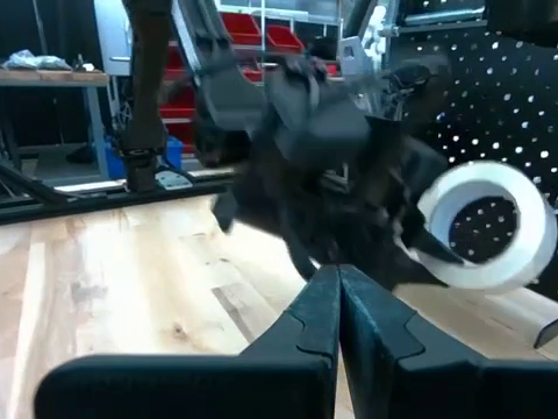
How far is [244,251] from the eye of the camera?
51.6cm

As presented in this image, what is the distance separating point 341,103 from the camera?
10.07 inches

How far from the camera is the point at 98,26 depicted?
3.581 m

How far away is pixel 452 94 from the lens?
0.431 m

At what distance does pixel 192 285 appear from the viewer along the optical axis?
436mm

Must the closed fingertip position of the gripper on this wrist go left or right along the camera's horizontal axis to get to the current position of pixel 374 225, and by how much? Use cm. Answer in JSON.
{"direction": "right", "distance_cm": 5.4}

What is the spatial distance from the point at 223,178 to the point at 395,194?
1.836ft

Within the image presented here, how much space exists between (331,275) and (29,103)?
3.903 m

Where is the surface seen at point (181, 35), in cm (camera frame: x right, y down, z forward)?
(-9.1, -16.4, 35.8)

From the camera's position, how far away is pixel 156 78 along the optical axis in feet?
1.795

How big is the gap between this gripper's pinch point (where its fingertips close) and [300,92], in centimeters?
16.5

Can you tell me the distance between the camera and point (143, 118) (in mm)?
604

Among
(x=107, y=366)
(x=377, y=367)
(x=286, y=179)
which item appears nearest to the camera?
(x=107, y=366)

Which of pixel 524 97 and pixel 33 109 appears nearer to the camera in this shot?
pixel 524 97

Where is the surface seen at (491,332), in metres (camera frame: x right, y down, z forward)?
(0.206, 0.119, 0.349)

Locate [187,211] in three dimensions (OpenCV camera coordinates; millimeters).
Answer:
(-157, 3, 662)

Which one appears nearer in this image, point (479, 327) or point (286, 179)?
point (286, 179)

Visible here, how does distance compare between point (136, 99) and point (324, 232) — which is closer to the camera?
point (324, 232)

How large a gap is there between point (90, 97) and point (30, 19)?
184.9 cm

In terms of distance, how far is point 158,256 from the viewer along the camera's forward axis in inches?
19.76

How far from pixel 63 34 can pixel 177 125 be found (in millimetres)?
1333

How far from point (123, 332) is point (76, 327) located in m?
0.049

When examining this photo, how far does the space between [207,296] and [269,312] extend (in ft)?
0.245

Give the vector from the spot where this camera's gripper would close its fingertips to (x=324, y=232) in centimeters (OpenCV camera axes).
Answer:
(1.9, -0.1, 18.1)

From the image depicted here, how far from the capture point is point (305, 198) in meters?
0.284

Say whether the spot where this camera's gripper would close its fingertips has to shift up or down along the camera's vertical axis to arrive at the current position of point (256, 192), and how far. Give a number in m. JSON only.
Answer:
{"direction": "up", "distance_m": 0.032}

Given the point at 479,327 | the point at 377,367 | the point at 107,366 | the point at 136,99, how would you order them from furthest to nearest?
1. the point at 136,99
2. the point at 479,327
3. the point at 377,367
4. the point at 107,366
